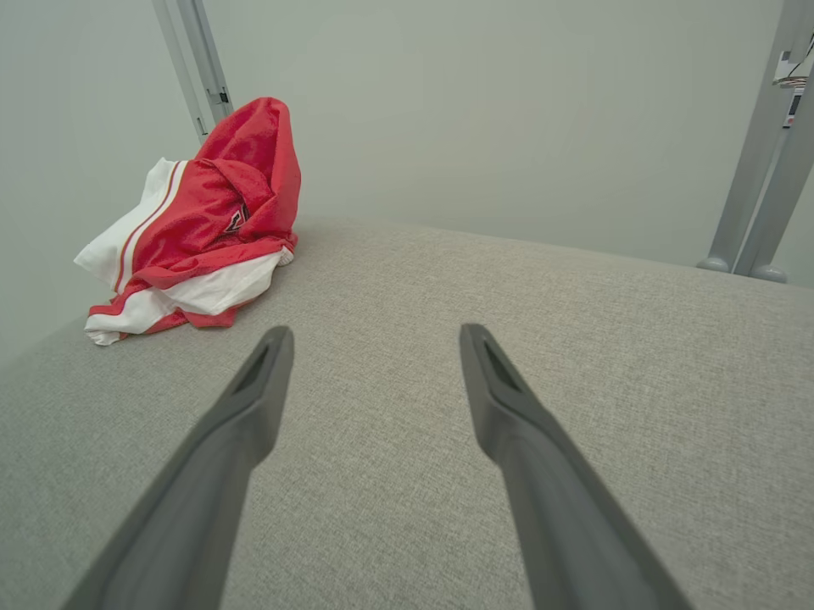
The garment at [201, 224] — how wide is it in reality? Round it. Spell it out.
Answer: twenty-seven centimetres
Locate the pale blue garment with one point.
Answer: not visible
